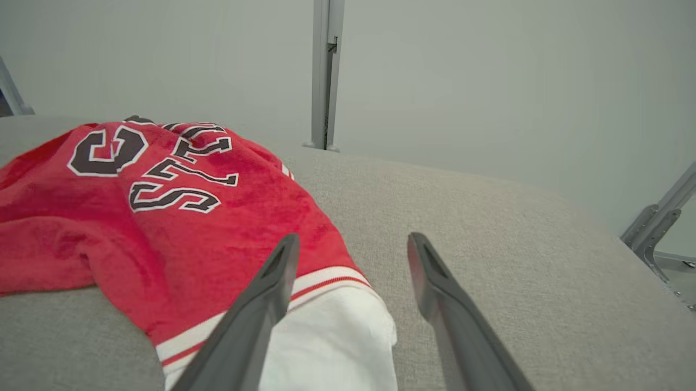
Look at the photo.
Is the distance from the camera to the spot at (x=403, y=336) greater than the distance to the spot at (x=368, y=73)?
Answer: No.
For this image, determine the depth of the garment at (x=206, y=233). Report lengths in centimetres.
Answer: About 17.9 centimetres.
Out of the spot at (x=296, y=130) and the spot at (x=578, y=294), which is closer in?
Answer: The spot at (x=578, y=294).
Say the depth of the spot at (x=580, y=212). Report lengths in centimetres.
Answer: About 38.1 centimetres.
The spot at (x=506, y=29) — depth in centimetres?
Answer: About 55.6 centimetres.
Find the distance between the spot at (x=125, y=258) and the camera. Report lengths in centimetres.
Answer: About 18.3 centimetres.
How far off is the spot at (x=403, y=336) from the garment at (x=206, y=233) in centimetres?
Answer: About 14.7 centimetres.
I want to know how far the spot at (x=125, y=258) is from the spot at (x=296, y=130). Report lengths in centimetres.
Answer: About 62.1 centimetres.
